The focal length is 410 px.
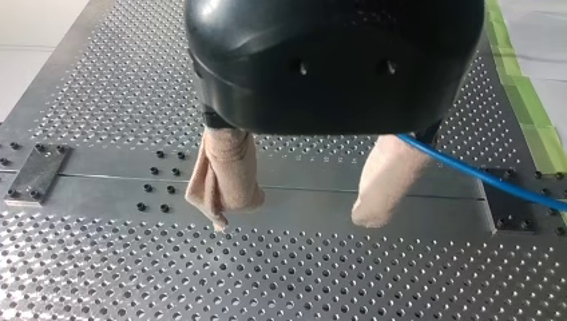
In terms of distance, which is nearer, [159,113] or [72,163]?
[72,163]

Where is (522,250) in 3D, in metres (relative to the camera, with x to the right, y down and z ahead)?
(0.281, 0.093, 0.490)

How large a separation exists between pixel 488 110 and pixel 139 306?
573 mm

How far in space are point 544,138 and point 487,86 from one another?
0.425 feet

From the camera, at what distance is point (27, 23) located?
0.800m

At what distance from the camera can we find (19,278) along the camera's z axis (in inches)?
18.22

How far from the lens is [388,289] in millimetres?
459

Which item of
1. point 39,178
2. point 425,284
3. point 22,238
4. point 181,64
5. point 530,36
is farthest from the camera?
point 530,36

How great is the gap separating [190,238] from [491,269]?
1.175 feet

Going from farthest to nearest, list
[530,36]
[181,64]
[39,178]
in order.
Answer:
[530,36] → [181,64] → [39,178]

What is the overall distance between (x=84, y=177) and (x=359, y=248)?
0.377 metres

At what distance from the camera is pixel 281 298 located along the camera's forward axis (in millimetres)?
451

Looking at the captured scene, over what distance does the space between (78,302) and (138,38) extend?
0.508m

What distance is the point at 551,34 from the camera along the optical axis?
78.3cm

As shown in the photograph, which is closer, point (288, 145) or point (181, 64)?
point (288, 145)

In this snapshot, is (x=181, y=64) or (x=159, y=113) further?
(x=181, y=64)

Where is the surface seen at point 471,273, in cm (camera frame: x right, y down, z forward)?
(21.2, 11.6, 47.2)

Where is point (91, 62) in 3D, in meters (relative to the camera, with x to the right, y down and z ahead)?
(-0.344, -0.194, 0.714)

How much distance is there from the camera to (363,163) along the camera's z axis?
0.574m

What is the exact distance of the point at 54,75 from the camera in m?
0.690

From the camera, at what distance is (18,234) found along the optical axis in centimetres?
49.8

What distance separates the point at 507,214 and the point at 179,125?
1.548 feet

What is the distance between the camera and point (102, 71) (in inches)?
27.49
